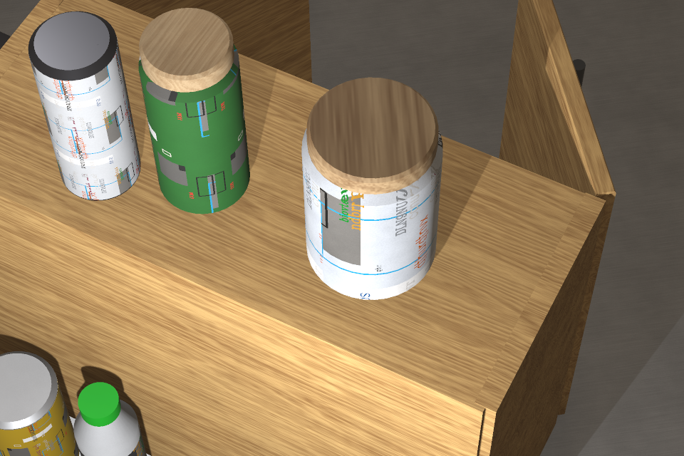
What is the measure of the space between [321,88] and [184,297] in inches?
6.95

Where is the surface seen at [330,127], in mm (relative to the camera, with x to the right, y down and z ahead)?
(-7, -57, 932)

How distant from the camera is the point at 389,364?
99.5cm

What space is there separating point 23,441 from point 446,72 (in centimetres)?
55.4

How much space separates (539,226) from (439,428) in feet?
0.478

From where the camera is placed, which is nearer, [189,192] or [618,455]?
[189,192]

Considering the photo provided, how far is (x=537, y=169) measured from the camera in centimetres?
122.6

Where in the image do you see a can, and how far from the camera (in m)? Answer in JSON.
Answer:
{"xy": [85, 104], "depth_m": 0.974}

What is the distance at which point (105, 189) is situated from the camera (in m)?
1.049

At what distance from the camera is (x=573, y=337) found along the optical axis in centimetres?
119.8

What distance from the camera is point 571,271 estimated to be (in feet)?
3.413

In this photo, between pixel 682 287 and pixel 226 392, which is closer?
pixel 226 392

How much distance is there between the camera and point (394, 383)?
3.292ft

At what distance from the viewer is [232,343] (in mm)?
1072

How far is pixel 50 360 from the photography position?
1.258 meters

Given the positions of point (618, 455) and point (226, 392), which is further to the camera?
point (618, 455)

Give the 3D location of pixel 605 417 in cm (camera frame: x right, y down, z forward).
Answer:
(21.6, 15.5, 133.2)

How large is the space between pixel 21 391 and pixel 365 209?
402mm

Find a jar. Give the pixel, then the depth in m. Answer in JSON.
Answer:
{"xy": [194, 110], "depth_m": 0.959}
